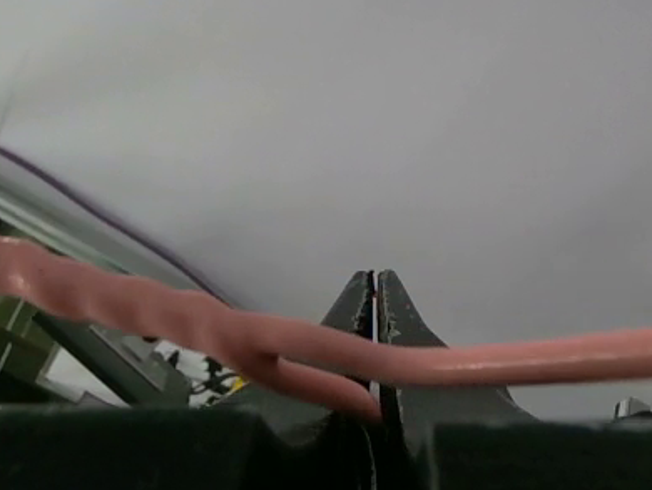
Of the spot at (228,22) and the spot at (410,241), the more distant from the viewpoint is the spot at (410,241).
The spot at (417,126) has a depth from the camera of 26 in.
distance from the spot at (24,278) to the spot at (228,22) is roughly 23 in
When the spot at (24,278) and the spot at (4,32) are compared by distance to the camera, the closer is the spot at (24,278).
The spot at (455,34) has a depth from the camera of 23 in.
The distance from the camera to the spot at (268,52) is 25 in.
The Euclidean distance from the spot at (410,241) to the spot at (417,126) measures 6 in.
